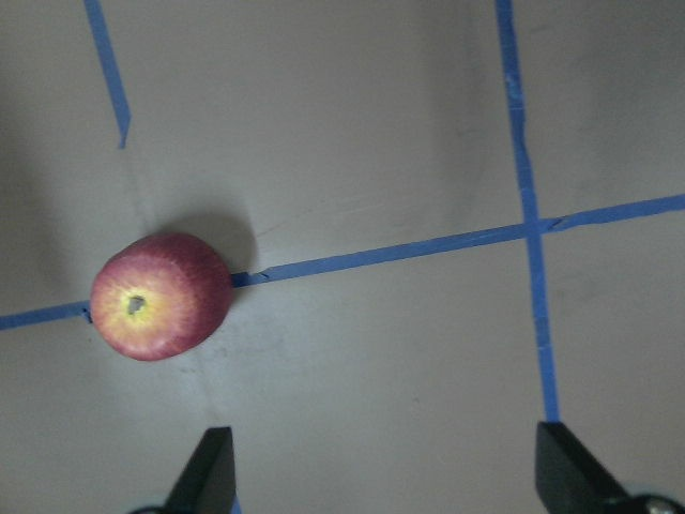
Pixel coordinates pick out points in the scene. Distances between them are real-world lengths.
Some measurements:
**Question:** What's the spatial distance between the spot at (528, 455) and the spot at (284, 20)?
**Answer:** 13.4 in

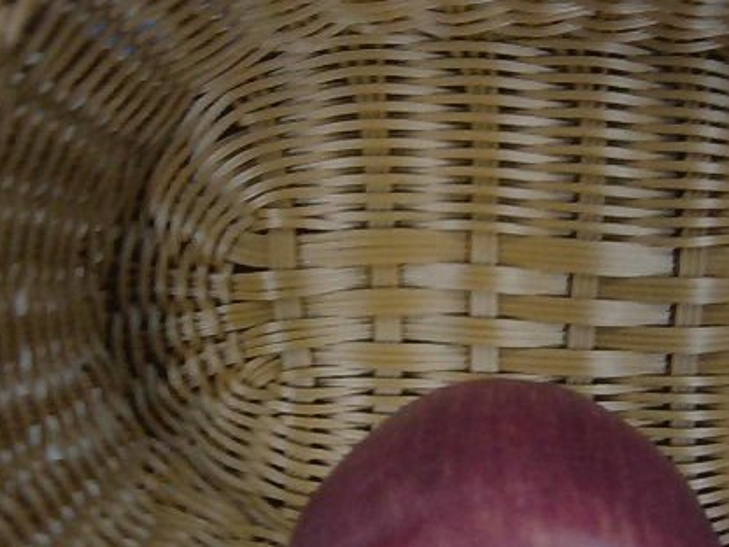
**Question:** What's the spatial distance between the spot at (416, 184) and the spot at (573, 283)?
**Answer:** 2.2 in

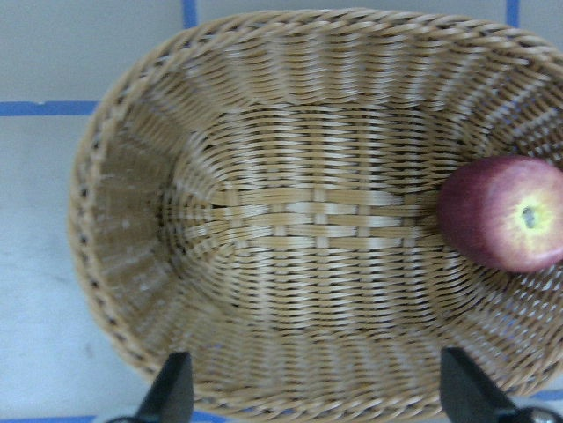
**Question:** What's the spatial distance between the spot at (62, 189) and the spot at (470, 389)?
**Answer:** 11.1 in

